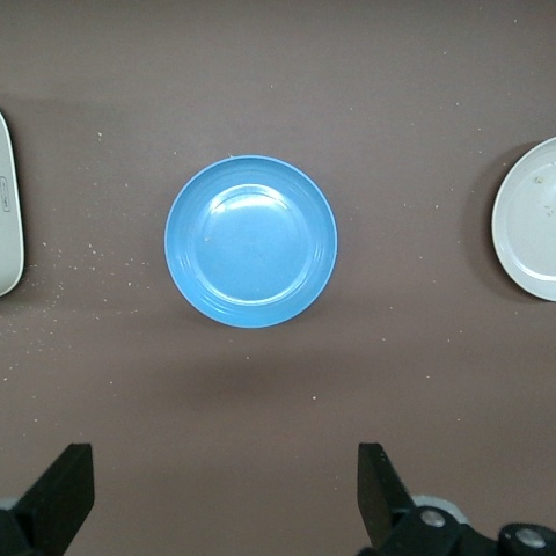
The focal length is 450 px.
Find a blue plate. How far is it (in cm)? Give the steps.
Location: (249, 240)
Edge pixels: (250, 155), (250, 327)
Size in pixels = 327 - 155 = 172 px
True size ≈ 19.8 cm
Distance from the camera = focal length × true size / size in pixels = 450 × 19.8 / 172 = 51.8 cm
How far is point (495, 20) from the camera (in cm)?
51.4
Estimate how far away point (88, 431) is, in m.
0.573
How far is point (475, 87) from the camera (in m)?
0.524
